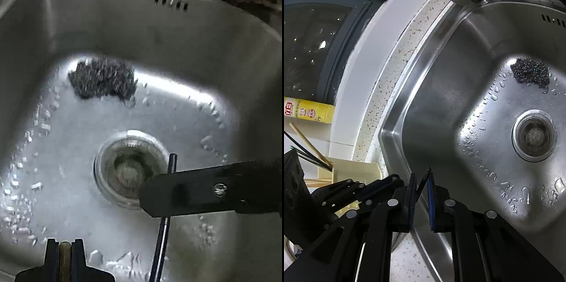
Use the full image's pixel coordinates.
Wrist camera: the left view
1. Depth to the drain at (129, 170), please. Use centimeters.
41.0cm
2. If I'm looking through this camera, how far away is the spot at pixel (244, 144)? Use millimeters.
420mm
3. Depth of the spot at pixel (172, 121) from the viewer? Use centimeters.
44.4cm
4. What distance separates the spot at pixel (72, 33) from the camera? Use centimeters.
39.8cm
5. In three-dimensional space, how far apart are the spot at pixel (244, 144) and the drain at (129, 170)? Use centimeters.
18.4cm
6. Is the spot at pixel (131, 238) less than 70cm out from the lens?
yes
